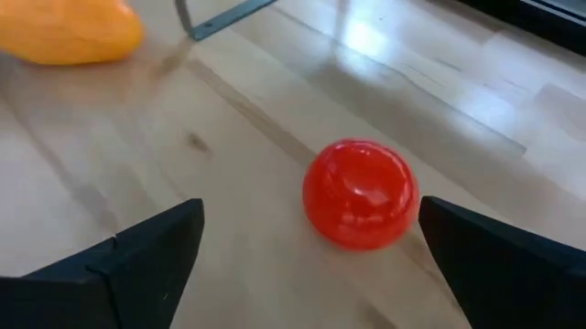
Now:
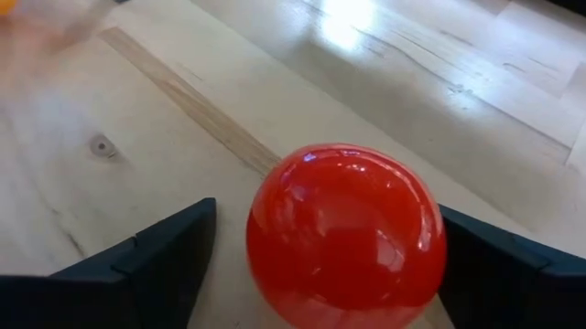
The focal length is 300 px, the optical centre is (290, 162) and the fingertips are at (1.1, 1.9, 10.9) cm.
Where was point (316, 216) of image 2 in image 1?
[340, 179]
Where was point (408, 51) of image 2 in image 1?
[409, 75]
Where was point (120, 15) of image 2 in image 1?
[198, 50]
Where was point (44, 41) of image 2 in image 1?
[150, 70]
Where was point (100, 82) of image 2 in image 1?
[189, 99]
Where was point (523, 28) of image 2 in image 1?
[503, 56]
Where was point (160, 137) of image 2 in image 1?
[232, 137]
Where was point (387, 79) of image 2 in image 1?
[391, 96]
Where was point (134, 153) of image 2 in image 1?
[217, 146]
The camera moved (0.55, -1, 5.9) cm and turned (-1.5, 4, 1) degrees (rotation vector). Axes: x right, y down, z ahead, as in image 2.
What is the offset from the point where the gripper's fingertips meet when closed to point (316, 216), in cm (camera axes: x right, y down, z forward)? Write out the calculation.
In image 1: (340, 179)
Lens distortion: small
Corrected for the turn = (340, 179) rotated by (1.5, -4, -1) degrees = (319, 170)
Parallax in y = 170 - 216 = -46 px
Pixels from centre = 170 - 162 = 8 px
Depth = (focal length * move down - pixels from centre * move ahead) / parallax = (300 * (-1) - 8 * 5.9) / (-46) = (-300 - 47.2) / (-46) = -347.2 / (-46) = 7.5 cm
Right of the camera = (x - centre x) * depth / focal length = (316 - 290) * 7.5 / 300 = 0.7 cm
Down from the camera = (y - centre y) * depth / focal length = (216 - 162) * 7.5 / 300 = 1.4 cm
Offset = (right, down, depth) - fingertips = (0.7, 1.4, 7.5) - (1.1, 1.9, 10.9) = (-0.4, -0.5, -3.4) cm
Between the fingers? maybe
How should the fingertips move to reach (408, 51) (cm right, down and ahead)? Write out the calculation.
In image 1: (409, 75)
Lens distortion: small
Corrected for the turn = (409, 75) rotated by (1.5, -4, -1) degrees = (385, 67)
Parallax in x = 385 - 408 = -23 px
Pixels from centre = 385 - 290 = 95 px
Depth = (focal length * move right - pixels from centre * move ahead) / parallax = (300 * 0.55 - 95 * 5.9) / (-23) = (165 - 560.5) / (-23) = -395.5 / (-23) = 17.2 cm
Right of the camera = (x - centre x) * depth / focal length = (408 - 290) * 17.2 / 300 = 6.8 cm
Down from the camera = (y - centre y) * depth / focal length = (51 - 162) * 17.2 / 300 = -6.4 cm
Offset = (right, down, depth) - fingertips = (6.8, -6.4, 17.2) - (1.1, 1.9, 10.9) = (5.7, -8.3, 6.3) cm
Between the fingers? no
